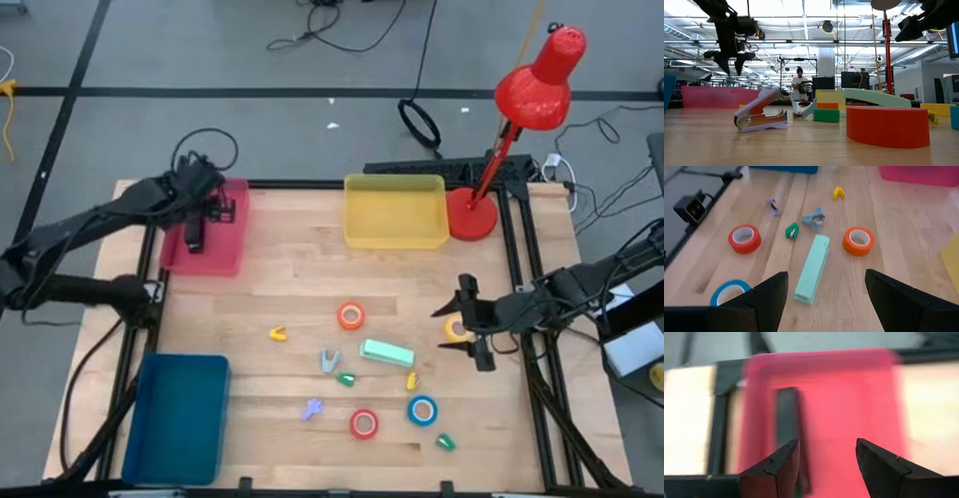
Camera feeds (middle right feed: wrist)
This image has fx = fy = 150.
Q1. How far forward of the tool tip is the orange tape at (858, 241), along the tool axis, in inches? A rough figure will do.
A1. Roughly 9 inches.

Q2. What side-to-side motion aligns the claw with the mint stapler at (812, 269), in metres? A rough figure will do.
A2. Probably 0.01 metres left.

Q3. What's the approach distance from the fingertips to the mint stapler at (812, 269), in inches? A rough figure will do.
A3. It's 5 inches.

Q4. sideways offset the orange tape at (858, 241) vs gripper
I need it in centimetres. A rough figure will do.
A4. Just about 9 centimetres right.

